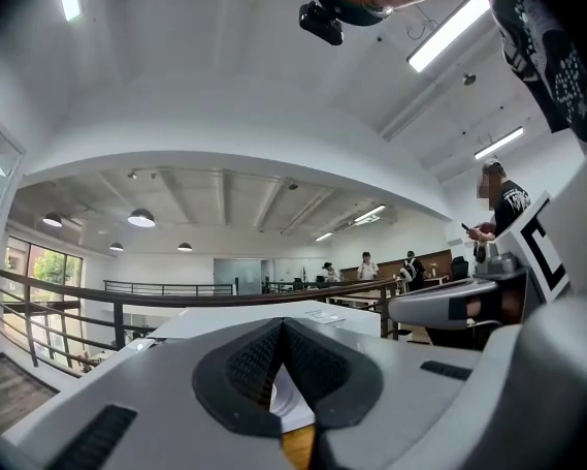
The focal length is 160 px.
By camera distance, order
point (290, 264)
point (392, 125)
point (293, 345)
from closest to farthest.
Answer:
point (293, 345) < point (392, 125) < point (290, 264)

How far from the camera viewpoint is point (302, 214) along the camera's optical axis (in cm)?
474.8

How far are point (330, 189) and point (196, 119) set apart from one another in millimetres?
3162

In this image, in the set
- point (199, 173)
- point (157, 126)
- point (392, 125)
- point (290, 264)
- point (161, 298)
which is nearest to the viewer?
point (161, 298)

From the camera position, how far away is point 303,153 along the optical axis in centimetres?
153.0

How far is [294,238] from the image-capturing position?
18.230 ft

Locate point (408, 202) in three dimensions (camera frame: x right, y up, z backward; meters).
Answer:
(1.882, 0.544, -2.260)

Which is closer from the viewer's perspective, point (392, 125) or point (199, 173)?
point (392, 125)

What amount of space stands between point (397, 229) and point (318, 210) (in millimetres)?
2748

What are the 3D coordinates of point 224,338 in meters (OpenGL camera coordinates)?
(-0.038, -0.058, -0.072)

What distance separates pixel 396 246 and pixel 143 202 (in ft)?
25.352

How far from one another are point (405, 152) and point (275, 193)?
3064 mm

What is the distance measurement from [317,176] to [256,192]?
8.995ft

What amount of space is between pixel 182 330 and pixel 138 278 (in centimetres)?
571.3

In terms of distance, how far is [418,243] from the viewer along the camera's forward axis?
13.382 ft

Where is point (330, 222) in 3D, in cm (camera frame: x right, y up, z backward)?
(129.0, 43.6, -536.0)

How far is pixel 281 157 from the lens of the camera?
138.8 centimetres

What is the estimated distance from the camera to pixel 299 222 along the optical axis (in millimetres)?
5075

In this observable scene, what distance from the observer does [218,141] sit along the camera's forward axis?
1193 mm

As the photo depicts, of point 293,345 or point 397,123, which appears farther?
point 397,123

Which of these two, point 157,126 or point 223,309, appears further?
point 157,126

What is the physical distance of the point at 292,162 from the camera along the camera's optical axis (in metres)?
1.422

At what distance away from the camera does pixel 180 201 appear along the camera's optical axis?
3584 millimetres
